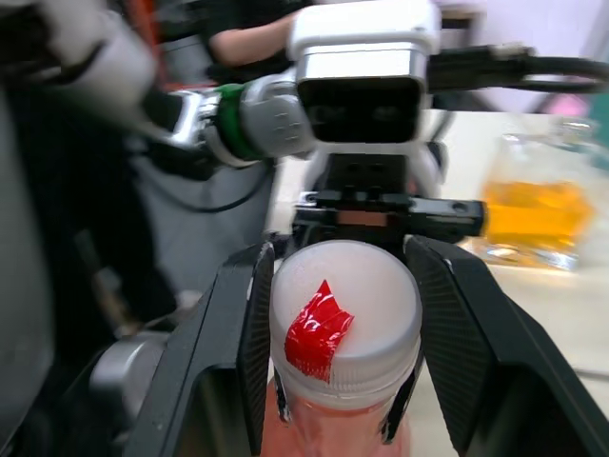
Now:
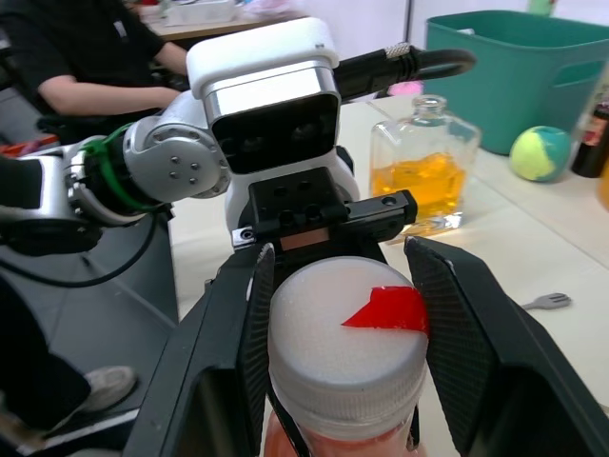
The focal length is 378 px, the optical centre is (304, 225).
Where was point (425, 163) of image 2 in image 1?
[547, 189]
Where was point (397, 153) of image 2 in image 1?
[517, 170]
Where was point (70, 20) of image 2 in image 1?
out of view
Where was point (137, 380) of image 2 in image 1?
hidden
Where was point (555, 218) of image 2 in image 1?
out of view
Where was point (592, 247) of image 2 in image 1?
out of view
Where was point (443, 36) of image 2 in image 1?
out of view
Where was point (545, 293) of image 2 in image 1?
out of view
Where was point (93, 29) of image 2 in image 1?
out of view
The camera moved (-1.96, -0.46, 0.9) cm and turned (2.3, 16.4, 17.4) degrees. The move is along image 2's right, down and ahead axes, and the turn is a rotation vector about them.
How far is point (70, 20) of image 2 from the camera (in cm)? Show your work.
Same point in image 1: out of view, so can't triangulate
Depth by eye ≈ 94.0 cm
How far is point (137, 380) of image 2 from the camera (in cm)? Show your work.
Same point in image 1: hidden, so can't triangulate
Depth by eye ≈ 110.2 cm
